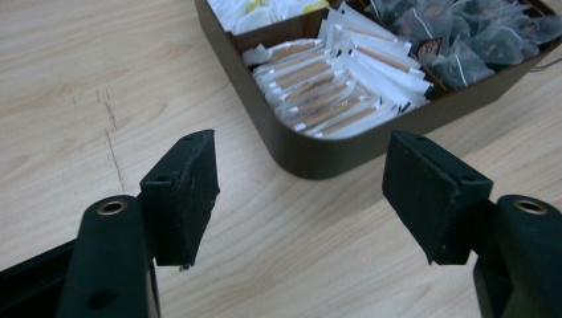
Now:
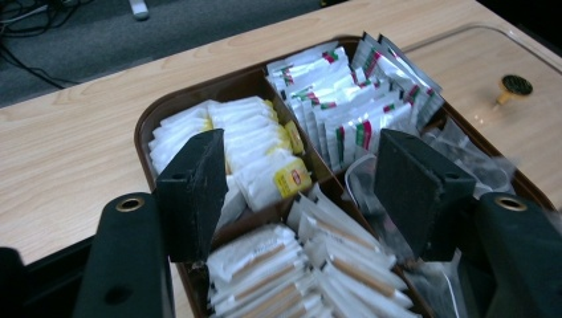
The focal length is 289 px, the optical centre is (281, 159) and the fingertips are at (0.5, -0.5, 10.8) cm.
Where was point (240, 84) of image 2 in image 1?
out of view
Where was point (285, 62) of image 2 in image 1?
out of view
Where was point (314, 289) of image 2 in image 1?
[342, 65]
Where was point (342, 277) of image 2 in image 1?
[365, 57]
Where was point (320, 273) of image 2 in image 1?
[346, 55]
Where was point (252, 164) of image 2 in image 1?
[284, 2]
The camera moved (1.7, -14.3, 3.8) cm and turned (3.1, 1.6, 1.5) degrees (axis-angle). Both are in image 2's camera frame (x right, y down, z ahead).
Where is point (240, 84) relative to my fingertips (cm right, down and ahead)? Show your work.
Same point in image 1: out of view, so can't triangulate
Depth ≈ 27.4 cm
Right of the camera = (x − centre x) × depth ÷ focal length = (240 − 281) × 27.4 ÷ 289 = -3.9 cm
Down from the camera = (y − centre y) × depth ÷ focal length = (84 − 159) × 27.4 ÷ 289 = -7.1 cm
Offset = (right, down, depth) − fingertips = (-3.9, -7.1, 27.4) − (0.5, -0.5, 10.8) = (-4.4, -6.6, 16.6) cm
If I closed now, would that point be between the fingertips? no
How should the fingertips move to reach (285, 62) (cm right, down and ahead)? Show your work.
Same point in image 1: out of view, so can't triangulate
Depth ≈ 27.8 cm
Right of the camera = (x − centre x) × depth ÷ focal length = (285 − 281) × 27.8 ÷ 289 = 0.4 cm
Down from the camera = (y − centre y) × depth ÷ focal length = (62 − 159) × 27.8 ÷ 289 = -9.3 cm
Offset = (right, down, depth) − fingertips = (0.4, -9.3, 27.8) − (0.5, -0.5, 10.8) = (-0.1, -8.8, 17.0) cm
If I closed now, would that point be between the fingertips? no
